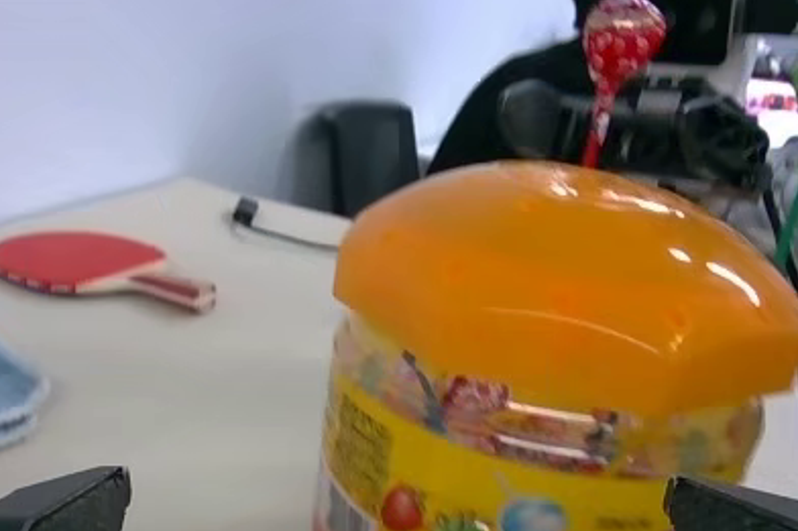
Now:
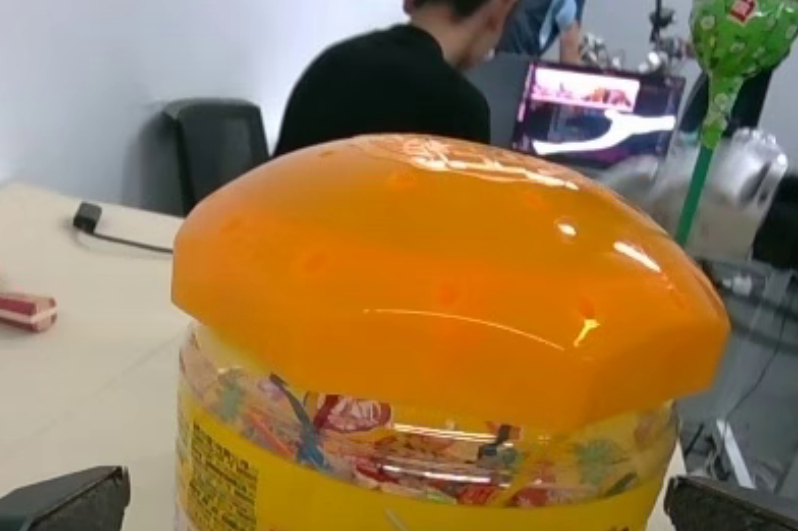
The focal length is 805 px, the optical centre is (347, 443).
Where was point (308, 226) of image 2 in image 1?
[451, 239]
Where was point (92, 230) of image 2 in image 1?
[249, 224]
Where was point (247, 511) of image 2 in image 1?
[382, 467]
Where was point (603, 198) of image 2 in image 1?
[707, 225]
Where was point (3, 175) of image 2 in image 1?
[173, 170]
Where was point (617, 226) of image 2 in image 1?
[715, 250]
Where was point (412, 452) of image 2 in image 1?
[523, 428]
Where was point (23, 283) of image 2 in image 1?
[188, 269]
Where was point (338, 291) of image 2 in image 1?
[471, 293]
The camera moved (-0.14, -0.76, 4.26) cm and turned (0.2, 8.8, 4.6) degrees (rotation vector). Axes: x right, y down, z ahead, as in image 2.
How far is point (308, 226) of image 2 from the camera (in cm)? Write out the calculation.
Same point in image 1: (451, 239)
Lens distortion: small
With the camera's turn undone = (451, 239) rotated by (-0.2, -8.8, -4.6) degrees = (310, 241)
Disparity in y = 241 − 226 = 15 px
Pixels from centre = 241 − 443 = -202 px
Depth = (focal length × move down − pixels from centre × move ahead) ÷ disparity = (805 × (-0.76) − (-202) × 4.26) ÷ 15 = (-611.8 − (-860.52)) ÷ 15 = 248.72 ÷ 15 = 16.6 cm
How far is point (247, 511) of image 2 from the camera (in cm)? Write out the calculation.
Same point in image 1: (382, 467)
Lens distortion: small
With the camera's turn undone = (382, 467) rotated by (-0.2, -8.8, -4.6) degrees = (260, 472)
Disparity in y = 472 − 511 = -39 px
Pixels from centre = 472 − 443 = 29 px
Depth = (focal length × move down − pixels from centre × move ahead) ÷ disparity = (805 × (-0.76) − 29 × 4.26) ÷ (-39) = (-611.8 − 123.54) ÷ (-39) = -735.34 ÷ (-39) = 18.9 cm
